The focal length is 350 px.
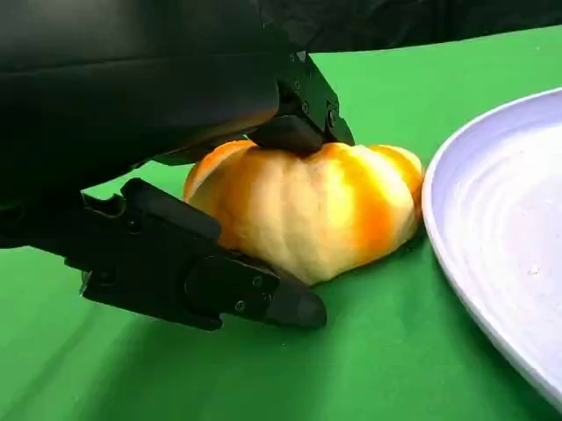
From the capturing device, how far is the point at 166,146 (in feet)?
0.222

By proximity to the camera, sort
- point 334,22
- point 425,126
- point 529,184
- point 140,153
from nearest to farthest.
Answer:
point 140,153 → point 529,184 → point 425,126 → point 334,22

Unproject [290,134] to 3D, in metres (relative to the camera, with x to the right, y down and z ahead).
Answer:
(0.001, -0.026, 0.116)

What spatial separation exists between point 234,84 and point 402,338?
0.091 metres

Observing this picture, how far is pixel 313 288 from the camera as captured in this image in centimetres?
13.4

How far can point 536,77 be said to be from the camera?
244 millimetres

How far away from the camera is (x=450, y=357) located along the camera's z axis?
0.102m

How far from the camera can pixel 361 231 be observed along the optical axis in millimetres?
122

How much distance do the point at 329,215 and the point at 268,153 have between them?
32 millimetres

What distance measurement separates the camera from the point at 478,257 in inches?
4.87

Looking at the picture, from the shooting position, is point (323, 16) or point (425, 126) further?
point (323, 16)

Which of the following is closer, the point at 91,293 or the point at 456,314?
the point at 91,293

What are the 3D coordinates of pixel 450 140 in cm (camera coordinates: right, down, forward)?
(7.0, -3.0, 14.5)

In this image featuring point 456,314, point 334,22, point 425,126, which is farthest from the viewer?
point 334,22

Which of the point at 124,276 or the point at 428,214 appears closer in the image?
the point at 124,276

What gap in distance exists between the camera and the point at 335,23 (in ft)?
2.368

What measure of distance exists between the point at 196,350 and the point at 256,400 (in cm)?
3.1

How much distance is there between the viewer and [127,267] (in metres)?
0.080

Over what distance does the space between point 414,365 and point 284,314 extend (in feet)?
0.136

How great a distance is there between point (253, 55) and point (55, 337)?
5.50 inches

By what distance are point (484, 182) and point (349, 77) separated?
0.715ft

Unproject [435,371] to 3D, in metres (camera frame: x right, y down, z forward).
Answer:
(0.044, 0.047, 0.100)

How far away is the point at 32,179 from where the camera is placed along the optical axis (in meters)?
0.054
